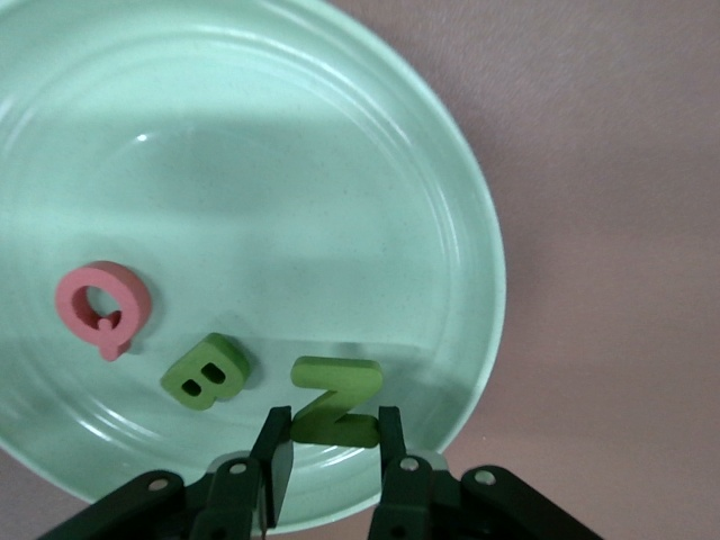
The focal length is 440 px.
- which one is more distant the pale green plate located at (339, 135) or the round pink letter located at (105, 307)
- The round pink letter sits farther back.
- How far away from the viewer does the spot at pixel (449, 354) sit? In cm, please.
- Estimated at 15.8cm.
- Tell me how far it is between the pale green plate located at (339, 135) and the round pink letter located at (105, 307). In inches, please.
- 4.4in or so.
